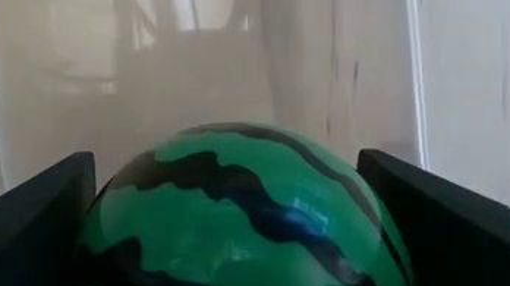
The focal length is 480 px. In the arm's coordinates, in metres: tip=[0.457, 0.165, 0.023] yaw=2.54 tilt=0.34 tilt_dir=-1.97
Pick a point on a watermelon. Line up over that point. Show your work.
Watermelon: at (244, 228)
Where the gripper would land: (232, 172)
Error right in the image ≈ 0.001 m
Error up in the image ≈ 0.001 m
Image right, in the arm's axes = (cos(yaw), sin(yaw)) = (cos(2.54), sin(2.54)) = (-0.824, 0.566)
Image up, in the arm's axes = (-sin(yaw), cos(yaw)) = (-0.566, -0.824)
Move = error right × image right + error up × image up = 0.001 × (-0.824, 0.566) + 0.001 × (-0.566, -0.824) = (-0.001, 0.000) m
New position = tip + move = (0.457, 0.165) + (-0.001, 0.000) = (0.456, 0.165) m
Distance to move = √((-0.001)² + 0.000²) = 0.001 m
Lined up already (within 0.02 m)? 0.001 < 0.02, so yes
